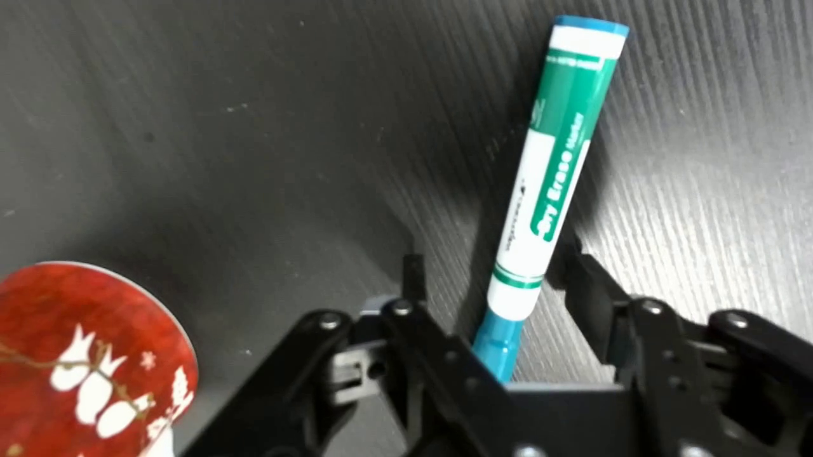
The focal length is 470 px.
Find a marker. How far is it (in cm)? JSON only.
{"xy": [588, 39], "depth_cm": 12.1}
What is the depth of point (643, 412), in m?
0.084
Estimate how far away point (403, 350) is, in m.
0.105
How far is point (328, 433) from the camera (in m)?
0.112
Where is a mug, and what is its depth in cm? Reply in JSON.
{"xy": [100, 362], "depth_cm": 15.0}
